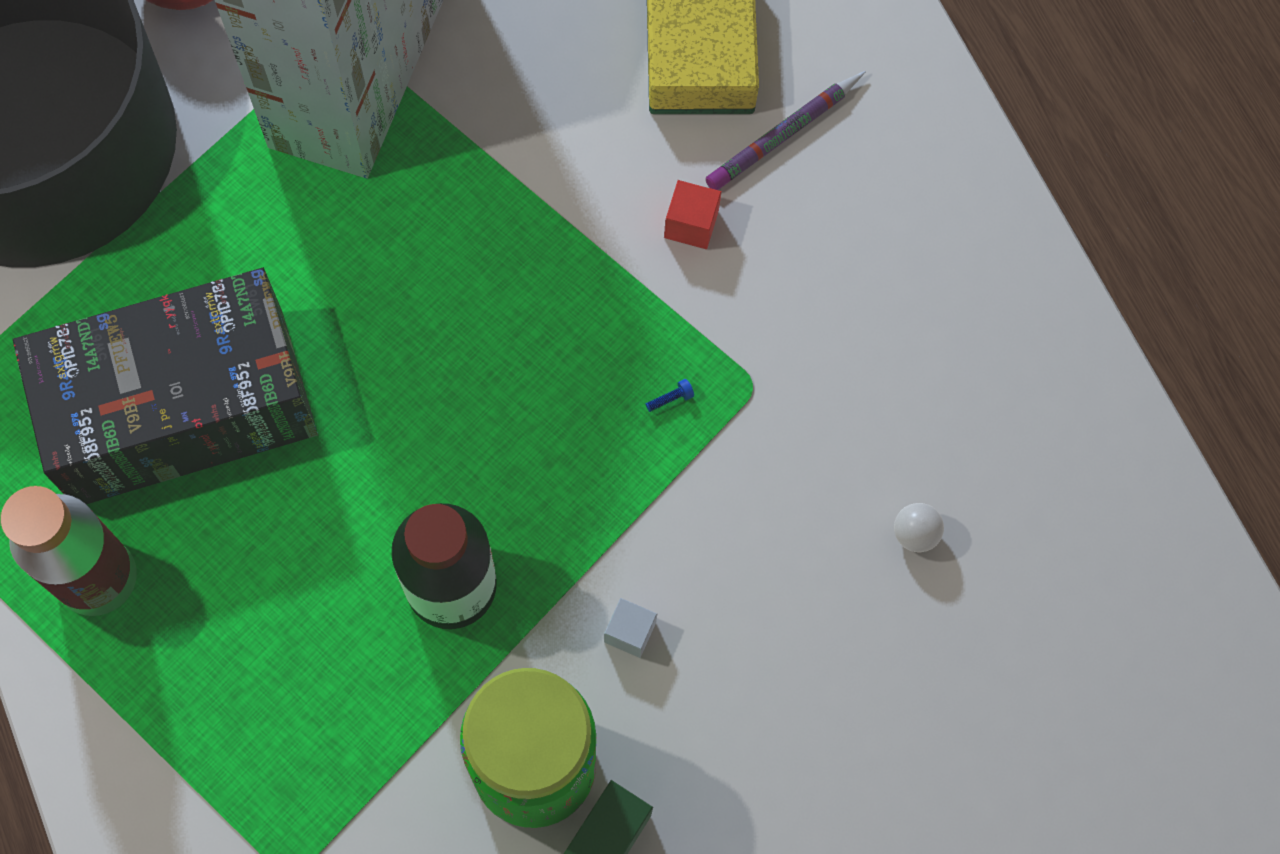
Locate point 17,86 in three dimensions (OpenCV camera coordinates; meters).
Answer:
(-0.371, -0.203, 1.063)

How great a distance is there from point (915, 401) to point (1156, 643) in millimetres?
187

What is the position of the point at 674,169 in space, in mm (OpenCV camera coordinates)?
(21, -153, 1062)

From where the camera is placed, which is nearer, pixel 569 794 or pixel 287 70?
pixel 569 794

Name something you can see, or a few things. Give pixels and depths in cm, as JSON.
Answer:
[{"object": "bottle", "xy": [68, 550], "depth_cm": 87.8}, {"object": "pen", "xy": [780, 133], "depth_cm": 106.0}]

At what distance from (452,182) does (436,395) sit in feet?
0.44

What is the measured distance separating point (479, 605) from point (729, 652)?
13.8 cm

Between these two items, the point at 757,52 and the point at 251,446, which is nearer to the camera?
the point at 251,446

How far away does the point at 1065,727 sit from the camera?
958 millimetres

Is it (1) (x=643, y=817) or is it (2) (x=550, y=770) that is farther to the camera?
(1) (x=643, y=817)

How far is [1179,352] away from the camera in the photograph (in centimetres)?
205.6

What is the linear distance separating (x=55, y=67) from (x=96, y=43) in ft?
0.09

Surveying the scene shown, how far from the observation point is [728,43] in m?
1.05

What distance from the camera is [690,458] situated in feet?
3.28

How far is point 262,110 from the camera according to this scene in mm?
1012

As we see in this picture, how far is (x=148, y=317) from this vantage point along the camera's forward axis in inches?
37.53

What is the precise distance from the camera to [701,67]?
1050mm

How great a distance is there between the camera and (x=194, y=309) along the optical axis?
37.62 inches
